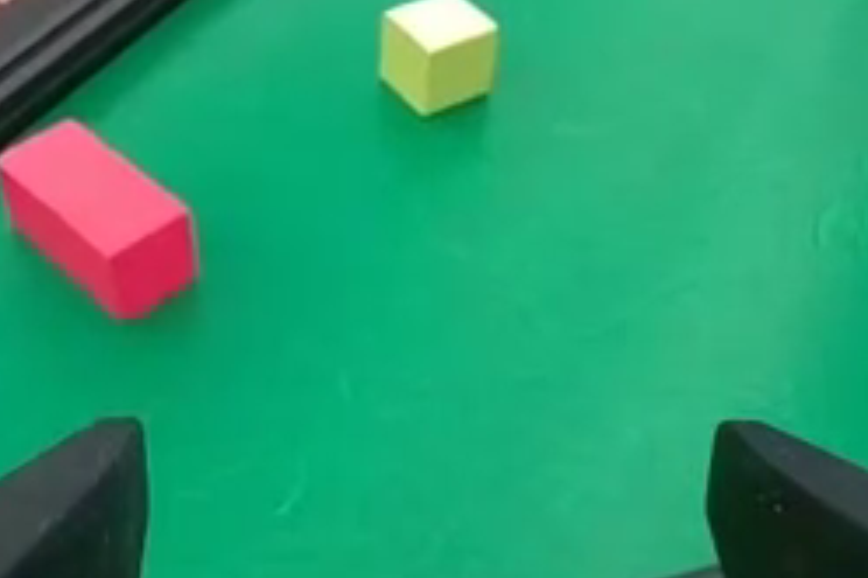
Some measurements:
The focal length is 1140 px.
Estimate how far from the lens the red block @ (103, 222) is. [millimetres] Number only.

338

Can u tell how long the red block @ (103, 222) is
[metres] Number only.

0.07

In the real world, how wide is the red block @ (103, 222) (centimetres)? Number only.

4

